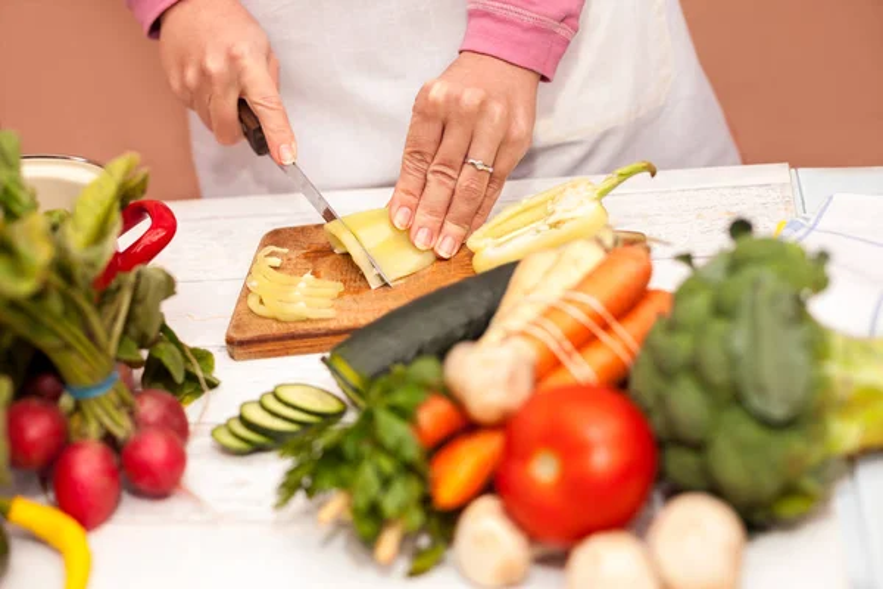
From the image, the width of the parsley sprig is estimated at 3.8 in.
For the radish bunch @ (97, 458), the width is 3.8 in.
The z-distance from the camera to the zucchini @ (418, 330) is 31.4 in.
